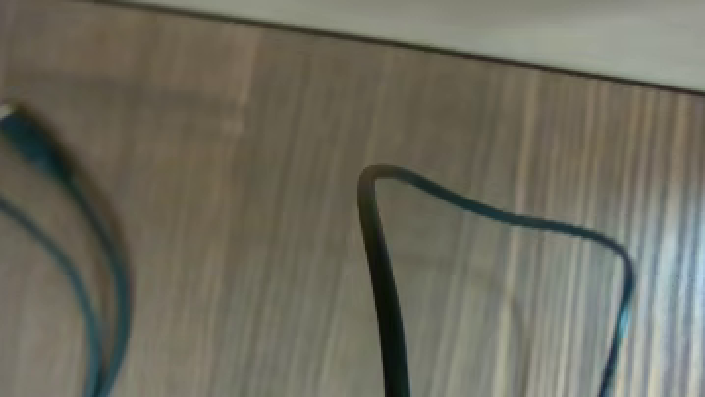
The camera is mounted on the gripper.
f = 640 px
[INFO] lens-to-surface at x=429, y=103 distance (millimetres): 278
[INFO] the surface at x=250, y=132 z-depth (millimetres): 277
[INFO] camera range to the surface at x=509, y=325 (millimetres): 267
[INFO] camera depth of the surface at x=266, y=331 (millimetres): 268
